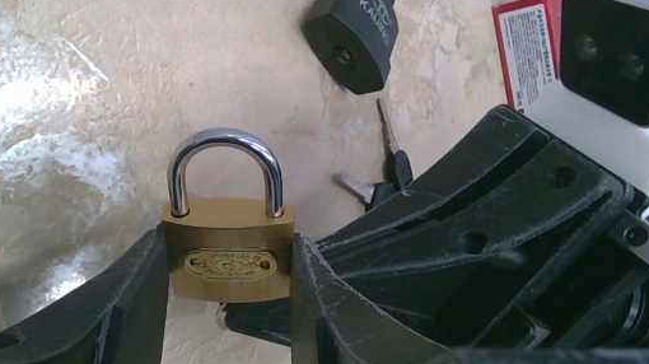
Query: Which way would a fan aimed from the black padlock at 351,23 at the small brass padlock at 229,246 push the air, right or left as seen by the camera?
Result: Left.
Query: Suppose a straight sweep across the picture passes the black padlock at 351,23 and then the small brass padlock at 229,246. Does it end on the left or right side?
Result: Left.
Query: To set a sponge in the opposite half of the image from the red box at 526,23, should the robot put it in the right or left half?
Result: Left.
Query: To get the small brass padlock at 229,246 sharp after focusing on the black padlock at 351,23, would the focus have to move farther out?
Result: No.
